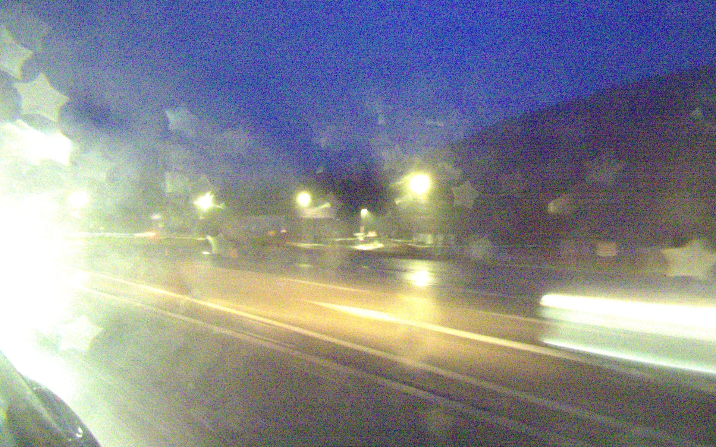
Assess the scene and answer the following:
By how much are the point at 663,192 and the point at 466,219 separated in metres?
21.5

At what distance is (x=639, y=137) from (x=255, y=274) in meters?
48.2

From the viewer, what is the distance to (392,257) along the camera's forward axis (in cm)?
1592

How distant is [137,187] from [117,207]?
3159 millimetres

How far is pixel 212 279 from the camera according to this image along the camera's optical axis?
34.6 feet

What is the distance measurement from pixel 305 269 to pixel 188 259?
27.3 feet

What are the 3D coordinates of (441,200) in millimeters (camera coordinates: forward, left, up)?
(40738, -9773, 2306)

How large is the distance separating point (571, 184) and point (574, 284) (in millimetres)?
79362

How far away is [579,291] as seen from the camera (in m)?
7.65

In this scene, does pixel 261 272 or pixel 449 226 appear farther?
pixel 449 226

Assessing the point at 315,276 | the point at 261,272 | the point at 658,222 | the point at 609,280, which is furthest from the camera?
the point at 658,222

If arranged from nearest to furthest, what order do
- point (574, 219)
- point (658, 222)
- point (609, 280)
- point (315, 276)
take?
point (609, 280) < point (315, 276) < point (658, 222) < point (574, 219)

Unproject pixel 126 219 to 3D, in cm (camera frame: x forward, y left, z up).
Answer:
(4363, 2650, 34)

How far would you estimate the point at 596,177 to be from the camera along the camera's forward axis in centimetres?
7326

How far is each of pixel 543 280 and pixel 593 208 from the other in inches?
2952

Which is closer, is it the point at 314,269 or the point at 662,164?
the point at 314,269

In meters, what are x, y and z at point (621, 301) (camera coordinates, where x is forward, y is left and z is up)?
(6.67, -4.82, -1.38)

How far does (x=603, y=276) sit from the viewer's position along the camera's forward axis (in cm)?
944

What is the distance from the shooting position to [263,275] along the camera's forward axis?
11.2 metres

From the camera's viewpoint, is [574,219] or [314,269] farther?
[574,219]

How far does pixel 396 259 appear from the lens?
49.3ft

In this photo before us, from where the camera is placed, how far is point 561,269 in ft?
35.1

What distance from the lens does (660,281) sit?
8.23 meters
